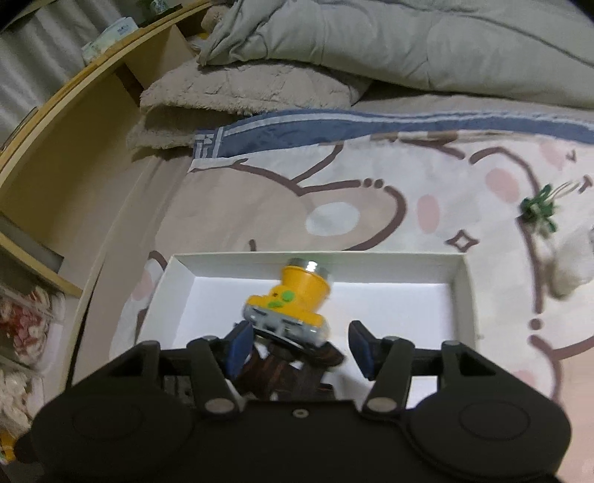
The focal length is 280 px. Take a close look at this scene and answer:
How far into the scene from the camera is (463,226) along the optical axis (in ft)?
0.87

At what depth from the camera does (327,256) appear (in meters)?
0.26

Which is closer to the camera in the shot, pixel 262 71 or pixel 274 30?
pixel 274 30

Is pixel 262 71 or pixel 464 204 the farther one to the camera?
pixel 262 71

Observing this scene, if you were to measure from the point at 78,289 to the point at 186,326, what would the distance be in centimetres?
28.6

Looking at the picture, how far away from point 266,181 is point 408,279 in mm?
243

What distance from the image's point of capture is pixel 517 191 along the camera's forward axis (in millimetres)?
246

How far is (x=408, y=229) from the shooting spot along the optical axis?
0.29 metres

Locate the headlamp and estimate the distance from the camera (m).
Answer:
(297, 297), 0.231 m

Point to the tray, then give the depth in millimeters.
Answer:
[463, 294], 211 millimeters

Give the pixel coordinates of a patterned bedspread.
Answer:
(333, 193)

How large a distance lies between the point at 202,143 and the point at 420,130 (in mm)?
385

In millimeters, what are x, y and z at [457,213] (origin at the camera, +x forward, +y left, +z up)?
(274, -174, 50)

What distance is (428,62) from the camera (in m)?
0.36

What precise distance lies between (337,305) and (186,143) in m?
0.45

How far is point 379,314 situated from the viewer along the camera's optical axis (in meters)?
0.25

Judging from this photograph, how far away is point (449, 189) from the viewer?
28.6cm

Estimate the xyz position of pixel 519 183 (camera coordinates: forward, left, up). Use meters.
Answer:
(0.246, -0.260, 0.089)

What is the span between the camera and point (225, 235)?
14.27 inches

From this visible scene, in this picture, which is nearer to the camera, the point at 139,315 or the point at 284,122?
the point at 139,315
